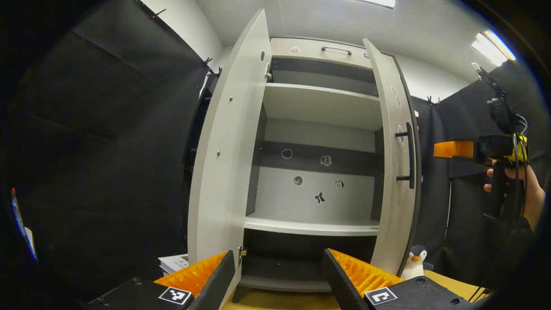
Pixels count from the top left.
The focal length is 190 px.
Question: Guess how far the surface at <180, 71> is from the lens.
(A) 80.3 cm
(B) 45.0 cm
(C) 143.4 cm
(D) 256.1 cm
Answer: (A) 80.3 cm

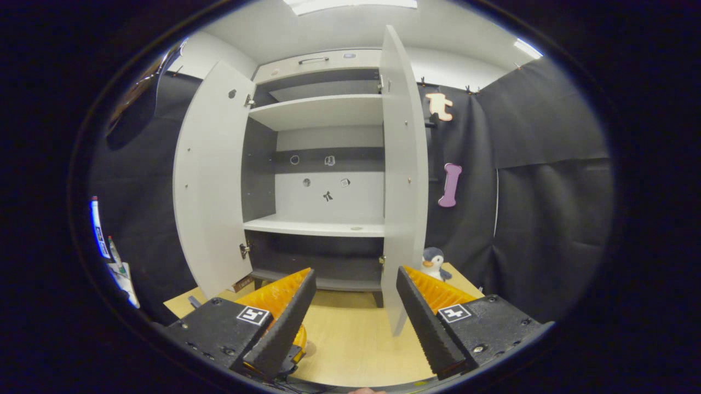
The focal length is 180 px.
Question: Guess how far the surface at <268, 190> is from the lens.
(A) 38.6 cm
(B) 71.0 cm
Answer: (B) 71.0 cm

